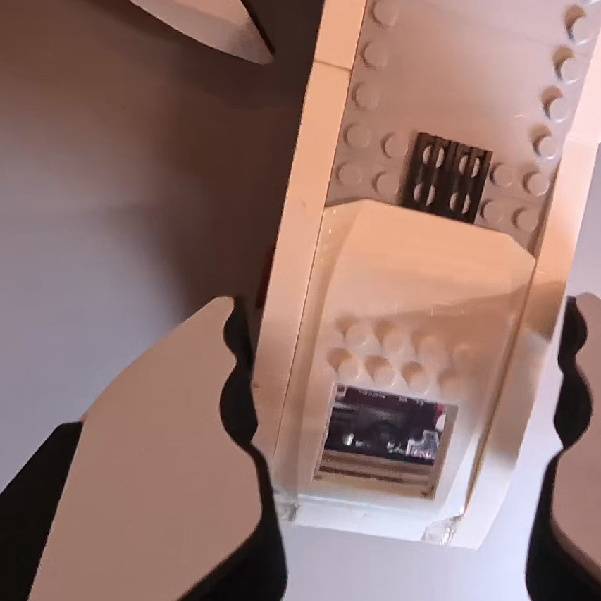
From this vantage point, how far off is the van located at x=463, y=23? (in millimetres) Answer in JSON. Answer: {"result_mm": 113}
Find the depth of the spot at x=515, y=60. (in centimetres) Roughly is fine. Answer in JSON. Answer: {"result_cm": 11}
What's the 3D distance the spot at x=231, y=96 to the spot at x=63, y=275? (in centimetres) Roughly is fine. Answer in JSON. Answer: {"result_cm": 8}
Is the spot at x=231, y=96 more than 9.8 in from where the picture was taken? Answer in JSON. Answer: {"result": false}
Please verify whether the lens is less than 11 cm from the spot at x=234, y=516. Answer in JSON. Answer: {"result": true}
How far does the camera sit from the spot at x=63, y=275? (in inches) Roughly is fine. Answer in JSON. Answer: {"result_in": 8}
